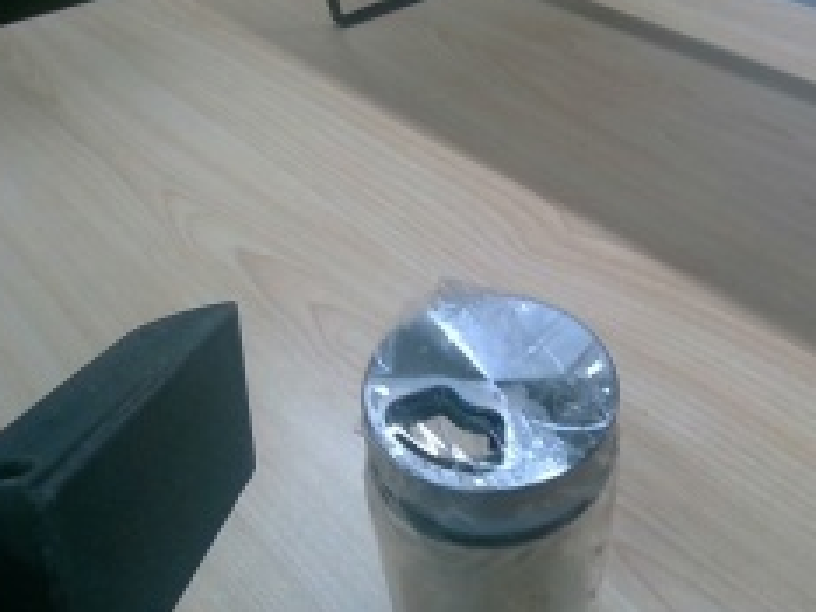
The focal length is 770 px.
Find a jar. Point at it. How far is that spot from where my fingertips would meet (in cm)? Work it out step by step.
Where the fingertips would meet: pixel (581, 328), depth: about 11.2 cm
Jar: pixel (492, 494), depth: about 16.3 cm
Ahead = object depth - fingertip depth = 16.3 - 11.2 = 5.1 cm
Right of the fingertips: about -1.5 cm
Down from the fingertips: about 3.9 cm
Distance = sqrt(ahead^2 + right^2 + down^2) = sqrt(5.1^2 + (-1.5)^2 + 3.9^2) = 6.6 cm
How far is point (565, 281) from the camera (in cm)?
36.7
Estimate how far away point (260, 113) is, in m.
0.477
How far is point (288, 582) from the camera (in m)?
0.256
